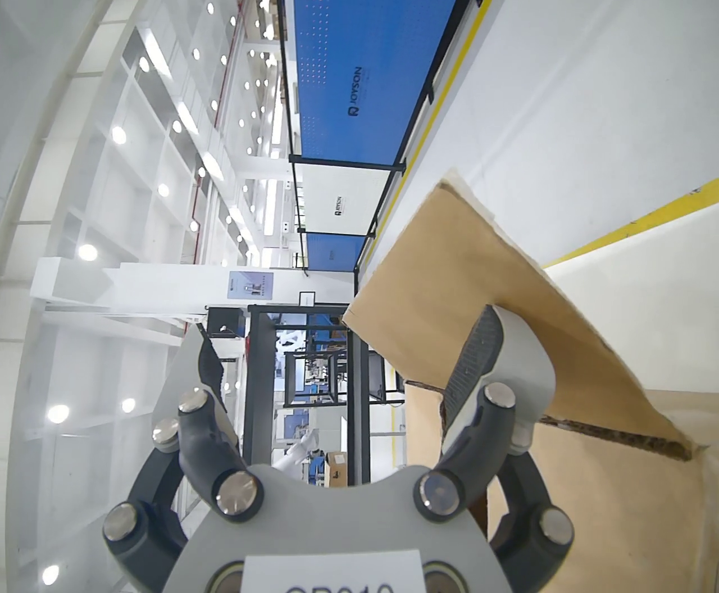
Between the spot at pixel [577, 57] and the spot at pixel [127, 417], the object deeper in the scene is the spot at pixel [127, 417].
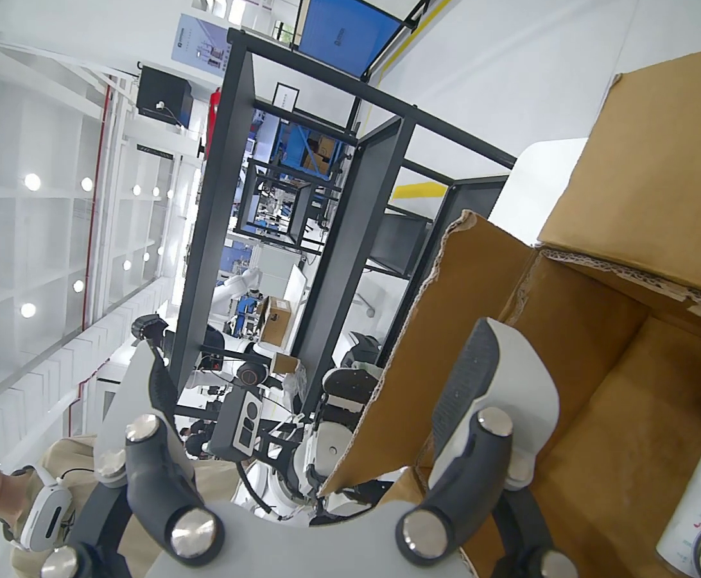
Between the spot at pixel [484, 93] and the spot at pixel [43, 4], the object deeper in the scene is the spot at pixel [43, 4].
